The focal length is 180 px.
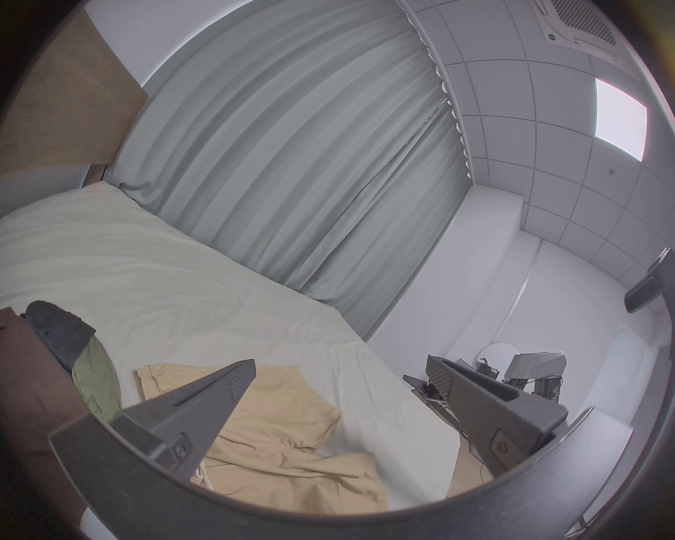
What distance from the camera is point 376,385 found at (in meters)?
0.821

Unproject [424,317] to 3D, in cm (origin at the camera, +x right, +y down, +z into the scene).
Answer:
(104.2, 56.4, 202.3)

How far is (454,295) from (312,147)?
2089 mm

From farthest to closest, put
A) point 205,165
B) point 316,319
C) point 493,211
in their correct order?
1. point 493,211
2. point 316,319
3. point 205,165

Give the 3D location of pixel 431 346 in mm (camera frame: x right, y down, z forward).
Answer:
(1085, 883, 1877)

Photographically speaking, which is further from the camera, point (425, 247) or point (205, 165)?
point (425, 247)

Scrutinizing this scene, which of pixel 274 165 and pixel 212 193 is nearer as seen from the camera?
pixel 212 193

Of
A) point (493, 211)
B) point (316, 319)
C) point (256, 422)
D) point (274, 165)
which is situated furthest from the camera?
point (493, 211)

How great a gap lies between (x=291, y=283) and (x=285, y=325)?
610 mm

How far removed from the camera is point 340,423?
1.445 feet

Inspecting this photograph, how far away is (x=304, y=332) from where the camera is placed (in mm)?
881

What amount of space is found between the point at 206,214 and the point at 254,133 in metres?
0.529

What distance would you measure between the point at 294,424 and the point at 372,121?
1.659 m

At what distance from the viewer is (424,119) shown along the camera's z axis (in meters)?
1.309

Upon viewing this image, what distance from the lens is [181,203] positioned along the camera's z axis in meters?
0.775

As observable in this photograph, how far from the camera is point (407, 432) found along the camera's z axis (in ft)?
1.806

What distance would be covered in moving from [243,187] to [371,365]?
130.4 cm

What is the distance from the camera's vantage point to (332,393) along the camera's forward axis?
558mm

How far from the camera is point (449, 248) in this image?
83.82 inches

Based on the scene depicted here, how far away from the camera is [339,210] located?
1344 millimetres

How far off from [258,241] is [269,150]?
568 millimetres

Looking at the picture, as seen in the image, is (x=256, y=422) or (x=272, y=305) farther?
(x=272, y=305)

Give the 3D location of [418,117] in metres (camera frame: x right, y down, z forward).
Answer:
(0.745, -1.405, 1.281)
